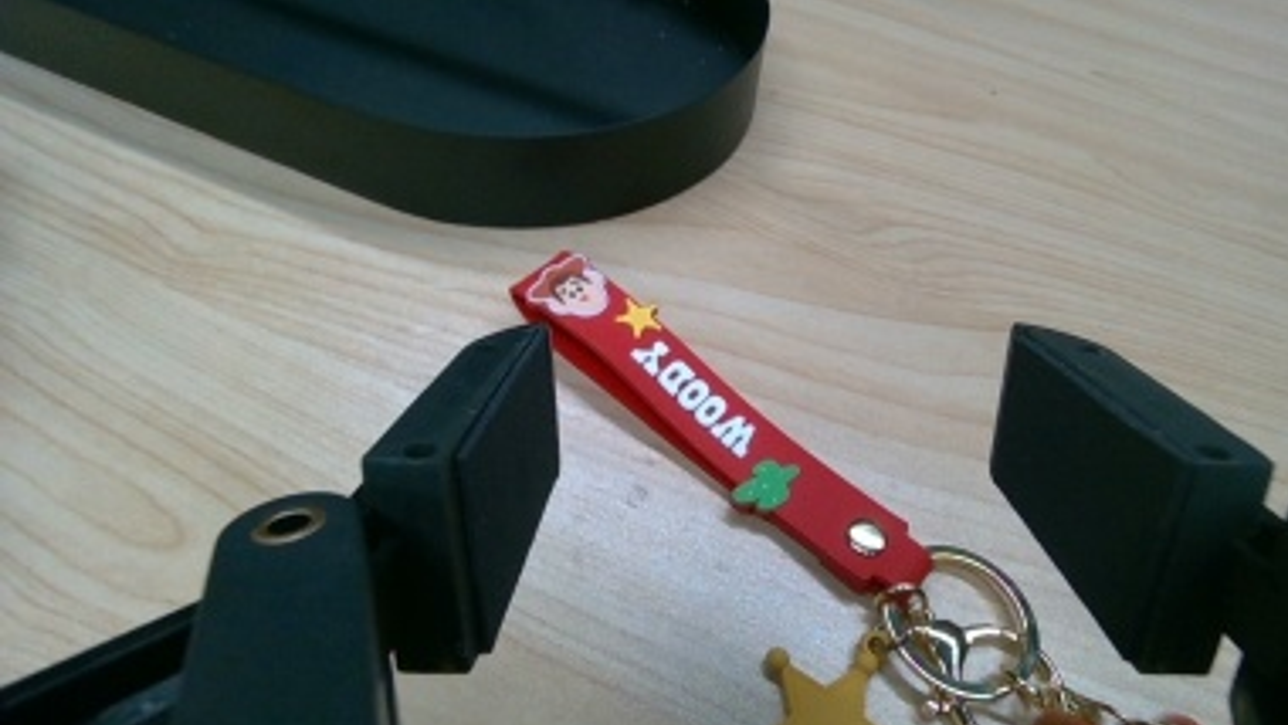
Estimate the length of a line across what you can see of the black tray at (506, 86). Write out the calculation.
Actual size ≈ 19.1 cm
Edge pixels: (93, 84), (754, 84)
Size in pixels = 754 - 93 = 661 px
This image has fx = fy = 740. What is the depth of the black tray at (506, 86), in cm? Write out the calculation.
Distance = focal length * actual size / size in pixels = 740 * 19.1 / 661 = 21.4 cm
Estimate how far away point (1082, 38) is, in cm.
30.8
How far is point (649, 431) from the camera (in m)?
0.163
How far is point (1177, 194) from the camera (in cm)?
24.3
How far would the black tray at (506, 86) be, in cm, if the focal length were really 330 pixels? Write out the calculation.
Distance = focal length * actual size / size in pixels = 330 * 19.1 / 661 = 9.5 cm
